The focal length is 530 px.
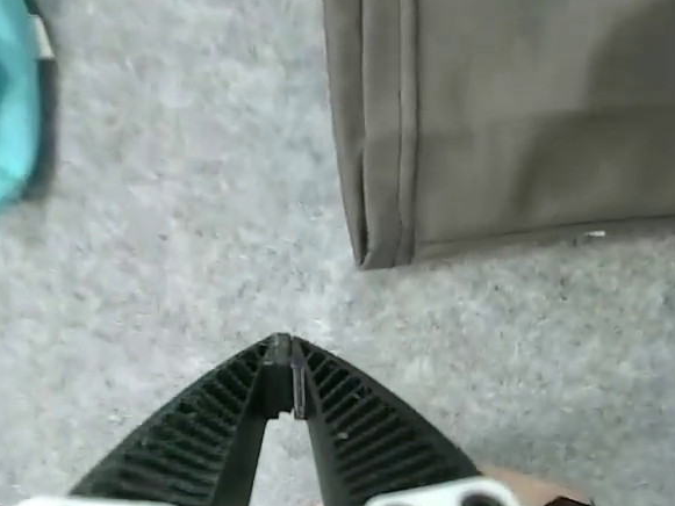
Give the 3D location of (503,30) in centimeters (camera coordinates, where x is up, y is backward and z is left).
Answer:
(7.1, -17.1, -5.3)

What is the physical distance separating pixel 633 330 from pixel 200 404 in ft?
0.532

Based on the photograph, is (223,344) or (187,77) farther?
(223,344)

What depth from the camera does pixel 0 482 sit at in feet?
0.727

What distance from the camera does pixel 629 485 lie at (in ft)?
0.693

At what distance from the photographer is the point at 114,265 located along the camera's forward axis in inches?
7.74

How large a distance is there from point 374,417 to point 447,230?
0.103 meters

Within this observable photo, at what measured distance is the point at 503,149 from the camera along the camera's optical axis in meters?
0.180

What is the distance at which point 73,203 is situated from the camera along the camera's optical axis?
0.628 ft

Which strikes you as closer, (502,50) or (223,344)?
(502,50)

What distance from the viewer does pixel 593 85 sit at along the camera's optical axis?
0.572 feet

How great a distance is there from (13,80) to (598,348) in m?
0.221

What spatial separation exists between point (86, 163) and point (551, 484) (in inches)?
8.46

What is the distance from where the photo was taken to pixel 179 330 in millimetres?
202

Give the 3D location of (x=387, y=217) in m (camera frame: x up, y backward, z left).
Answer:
(0.012, -0.187, -0.018)

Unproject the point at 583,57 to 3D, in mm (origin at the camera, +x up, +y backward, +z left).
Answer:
(62, -172, -78)

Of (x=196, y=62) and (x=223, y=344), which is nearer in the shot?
(x=196, y=62)

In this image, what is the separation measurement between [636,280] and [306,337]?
0.118 meters

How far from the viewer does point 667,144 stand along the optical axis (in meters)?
0.178

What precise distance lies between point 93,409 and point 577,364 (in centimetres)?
18.8

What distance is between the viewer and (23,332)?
205mm
